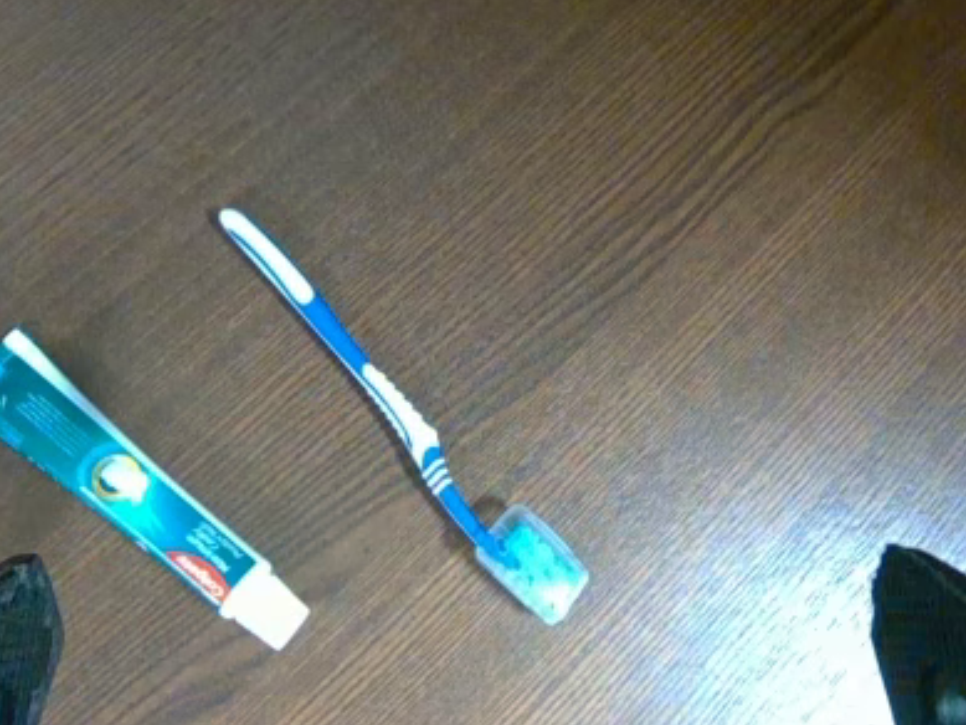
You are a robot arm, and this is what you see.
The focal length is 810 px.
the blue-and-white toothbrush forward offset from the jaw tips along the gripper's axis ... 142 millimeters.
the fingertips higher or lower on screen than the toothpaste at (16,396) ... Lower.
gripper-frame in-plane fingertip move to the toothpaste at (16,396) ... Left 149 millimeters, down 73 millimeters.
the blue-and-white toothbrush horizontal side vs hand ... Right.
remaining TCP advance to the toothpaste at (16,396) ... 167 millimeters.
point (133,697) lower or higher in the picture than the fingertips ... Lower.
